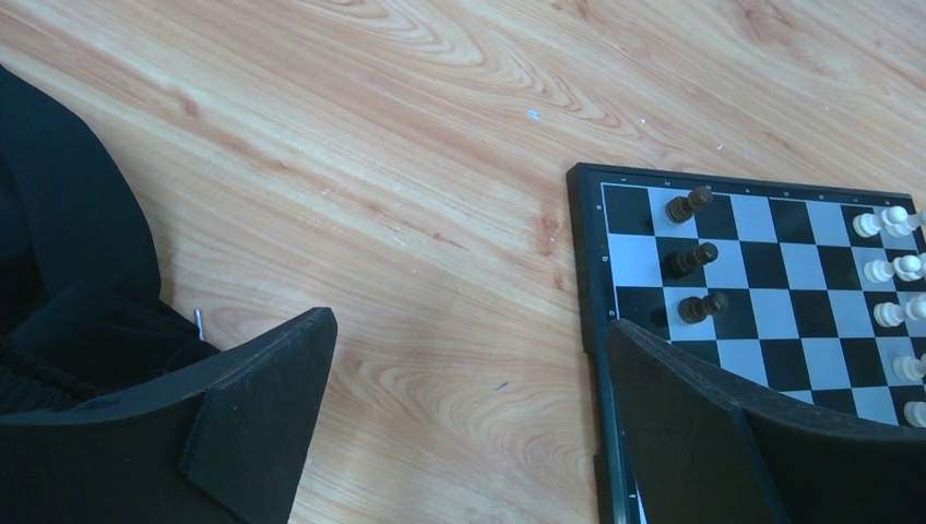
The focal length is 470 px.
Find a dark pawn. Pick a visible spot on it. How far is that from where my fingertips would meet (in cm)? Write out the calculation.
Where the fingertips would meet: pixel (469, 325), depth: about 14.9 cm
Dark pawn: pixel (683, 206), depth: about 28.0 cm
Ahead = object depth - fingertip depth = 28.0 - 14.9 = 13.1 cm
Right of the fingertips: about 12.7 cm
Down from the fingertips: about -5.4 cm
Total distance = sqrt(ahead^2 + right^2 + down^2) = sqrt(13.1^2 + 12.7^2 + (-5.4)^2) = 19.0 cm
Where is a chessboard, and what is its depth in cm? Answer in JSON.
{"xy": [795, 335], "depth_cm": 29.2}
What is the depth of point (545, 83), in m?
0.315
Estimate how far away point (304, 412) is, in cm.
12.4
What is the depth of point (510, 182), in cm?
28.8
